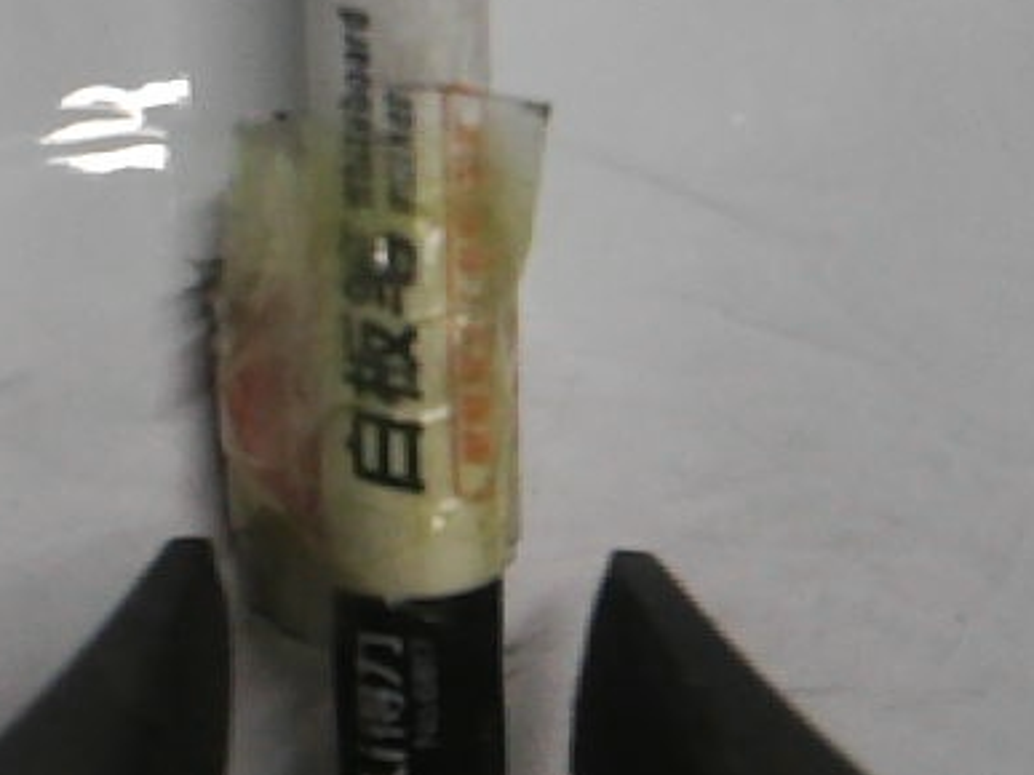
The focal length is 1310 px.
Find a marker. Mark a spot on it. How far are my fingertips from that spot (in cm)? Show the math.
Where the fingertips would meet: pixel (400, 644), depth ≈ 11.6 cm
Marker: pixel (418, 498), depth ≈ 9.9 cm
Ahead = object depth − fingertip depth = 9.9 − 11.6 = -1.7 cm
Right of the fingertips ≈ 0.1 cm
Down from the fingertips ≈ -1.6 cm
Straight-line distance = √(ahead² + right² + down²) = √((-1.7)² + 0.1² + (-1.6)²) = 2.3 cm
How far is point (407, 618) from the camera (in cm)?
10.1
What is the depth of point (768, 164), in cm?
14.5
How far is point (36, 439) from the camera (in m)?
0.12
